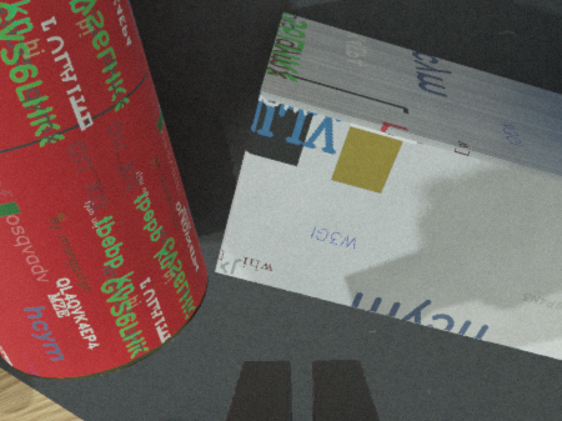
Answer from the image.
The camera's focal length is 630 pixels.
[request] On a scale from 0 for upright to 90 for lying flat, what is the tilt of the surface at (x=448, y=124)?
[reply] 0°
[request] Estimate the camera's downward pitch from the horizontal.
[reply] 55°
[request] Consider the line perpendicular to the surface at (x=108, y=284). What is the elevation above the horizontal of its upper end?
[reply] 56°
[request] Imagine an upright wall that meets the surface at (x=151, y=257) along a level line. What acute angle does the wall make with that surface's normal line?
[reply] 59°
